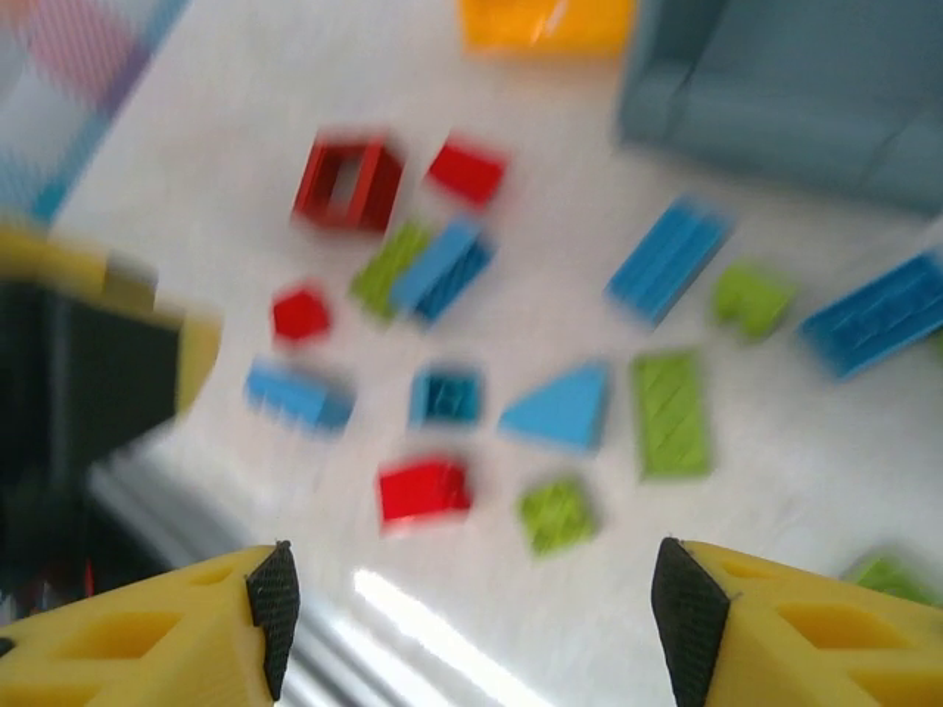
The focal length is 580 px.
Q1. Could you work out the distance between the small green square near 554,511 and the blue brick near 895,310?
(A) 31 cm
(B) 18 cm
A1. B

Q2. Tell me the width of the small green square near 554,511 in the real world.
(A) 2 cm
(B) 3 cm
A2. B

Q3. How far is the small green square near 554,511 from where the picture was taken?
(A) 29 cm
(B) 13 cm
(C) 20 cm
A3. A

